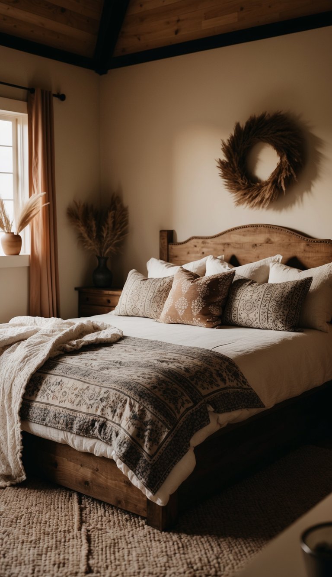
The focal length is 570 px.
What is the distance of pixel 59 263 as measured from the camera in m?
4.94

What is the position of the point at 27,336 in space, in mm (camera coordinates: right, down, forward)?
(-767, 269, 3164)

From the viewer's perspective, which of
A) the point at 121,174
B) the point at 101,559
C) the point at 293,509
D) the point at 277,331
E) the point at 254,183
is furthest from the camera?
the point at 121,174

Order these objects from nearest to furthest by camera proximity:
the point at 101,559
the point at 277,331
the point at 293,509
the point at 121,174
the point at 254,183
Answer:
1. the point at 101,559
2. the point at 293,509
3. the point at 277,331
4. the point at 254,183
5. the point at 121,174

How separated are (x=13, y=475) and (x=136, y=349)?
0.86m

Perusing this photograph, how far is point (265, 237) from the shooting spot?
4.23 m

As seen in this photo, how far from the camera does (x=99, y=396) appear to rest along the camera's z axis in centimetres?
247

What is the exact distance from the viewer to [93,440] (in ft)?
8.03

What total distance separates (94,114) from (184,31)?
3.72 ft

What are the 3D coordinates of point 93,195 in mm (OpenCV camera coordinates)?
(-667, -860, 5246)

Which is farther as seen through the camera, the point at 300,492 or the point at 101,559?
the point at 300,492

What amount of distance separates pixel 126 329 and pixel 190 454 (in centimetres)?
141

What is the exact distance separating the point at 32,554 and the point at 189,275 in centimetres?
210

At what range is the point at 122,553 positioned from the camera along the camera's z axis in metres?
2.19

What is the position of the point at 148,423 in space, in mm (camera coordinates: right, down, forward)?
(-72, 553, 2326)

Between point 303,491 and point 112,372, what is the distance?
1.09 m

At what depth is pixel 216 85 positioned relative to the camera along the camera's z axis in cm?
449

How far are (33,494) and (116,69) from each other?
12.5 feet

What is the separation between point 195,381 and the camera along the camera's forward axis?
2578 mm

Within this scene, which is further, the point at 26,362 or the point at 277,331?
the point at 277,331

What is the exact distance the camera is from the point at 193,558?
2.17 m

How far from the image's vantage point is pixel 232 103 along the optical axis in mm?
4398

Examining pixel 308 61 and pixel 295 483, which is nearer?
pixel 295 483
